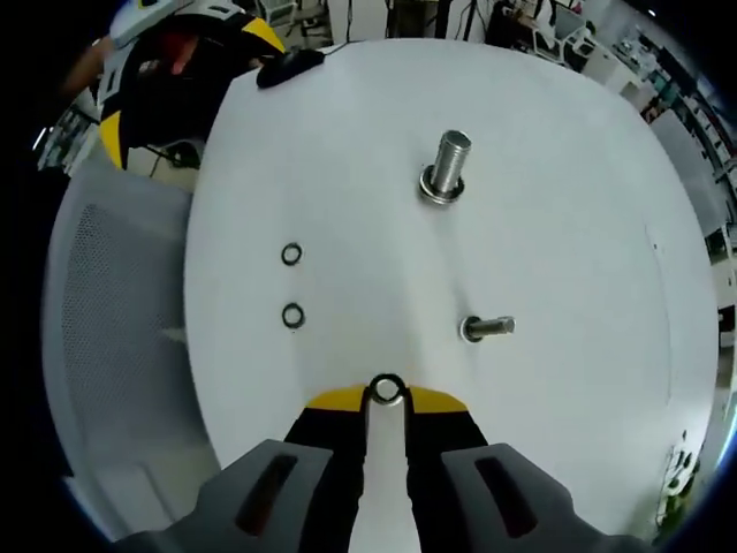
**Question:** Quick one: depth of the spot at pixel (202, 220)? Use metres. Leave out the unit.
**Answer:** 0.197

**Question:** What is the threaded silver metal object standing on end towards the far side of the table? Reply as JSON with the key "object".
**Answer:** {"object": "bolt"}

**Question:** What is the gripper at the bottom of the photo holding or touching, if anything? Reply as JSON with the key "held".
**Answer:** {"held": "a small dark ring"}

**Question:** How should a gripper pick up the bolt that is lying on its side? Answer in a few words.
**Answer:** Pinch it across the shaft.

